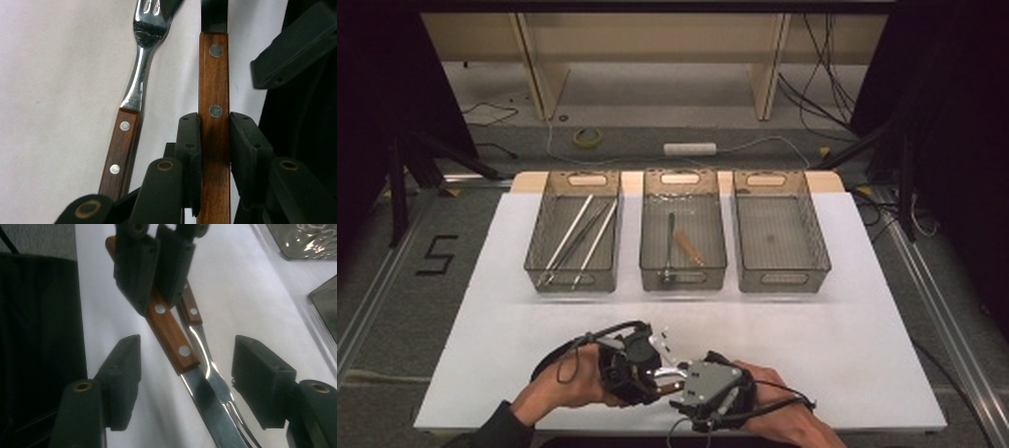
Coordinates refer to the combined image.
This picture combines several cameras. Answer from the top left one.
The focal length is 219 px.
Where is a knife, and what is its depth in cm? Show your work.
Location: (213, 85)
Endpoints: (199, 115), (229, 115)
Apparent span = 229 - 199 = 30 px
Real span ≈ 1.2 cm
Depth = focal length * real span / apparent span = 219 * 1.2 / 30 = 8.8 cm
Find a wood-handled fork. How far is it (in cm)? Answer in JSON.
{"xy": [134, 96], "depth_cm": 14.2}
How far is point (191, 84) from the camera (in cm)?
14.8
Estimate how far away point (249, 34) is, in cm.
15.4
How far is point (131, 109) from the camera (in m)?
0.136
